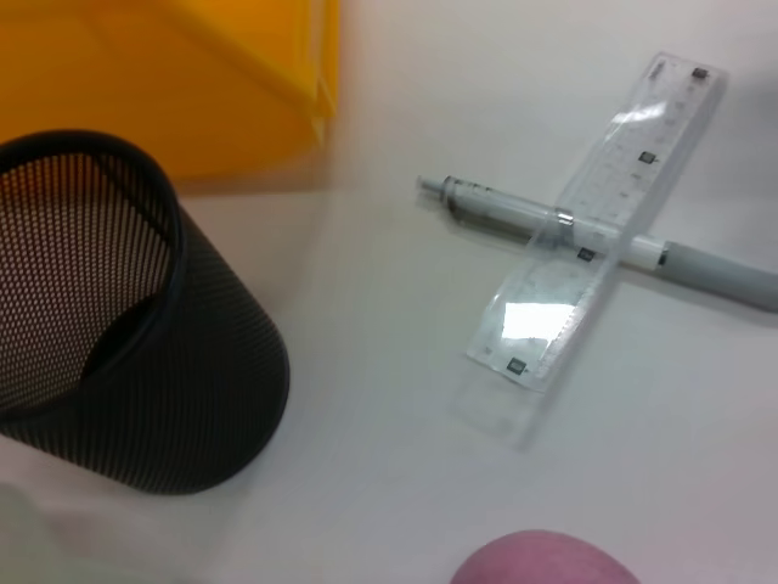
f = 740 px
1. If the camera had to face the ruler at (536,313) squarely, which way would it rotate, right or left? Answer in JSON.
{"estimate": "right"}
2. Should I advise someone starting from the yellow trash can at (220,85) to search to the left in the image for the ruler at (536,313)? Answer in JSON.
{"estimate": "no"}
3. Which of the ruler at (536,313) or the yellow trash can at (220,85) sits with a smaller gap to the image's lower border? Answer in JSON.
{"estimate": "the ruler"}
